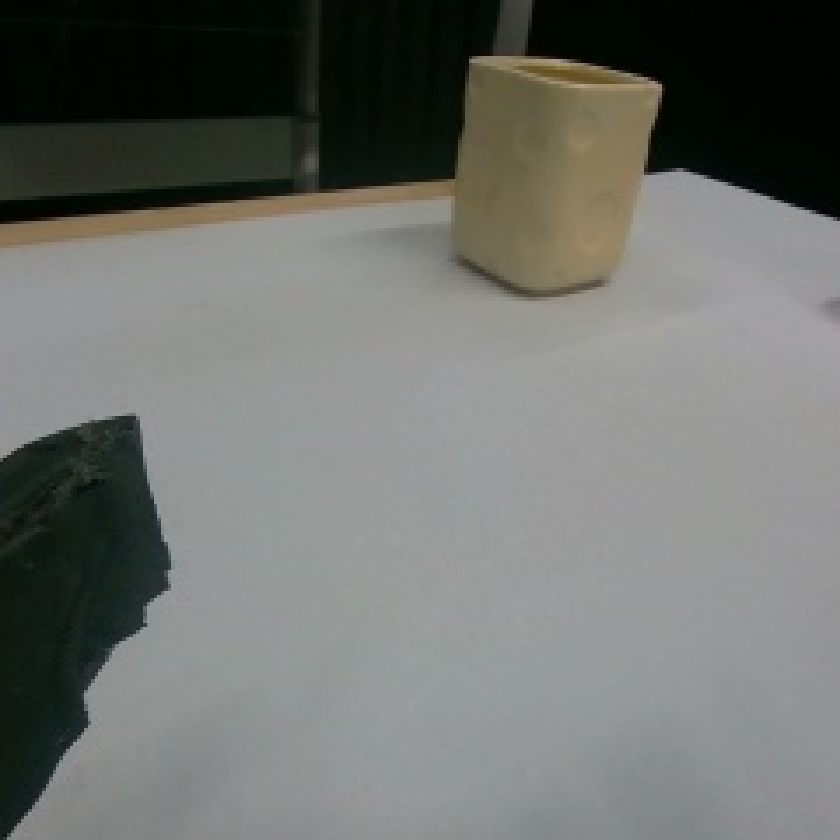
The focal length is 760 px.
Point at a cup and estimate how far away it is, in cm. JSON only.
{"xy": [561, 113], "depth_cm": 36.0}
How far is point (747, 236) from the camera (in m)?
0.567
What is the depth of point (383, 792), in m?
0.162
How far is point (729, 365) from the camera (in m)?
0.371
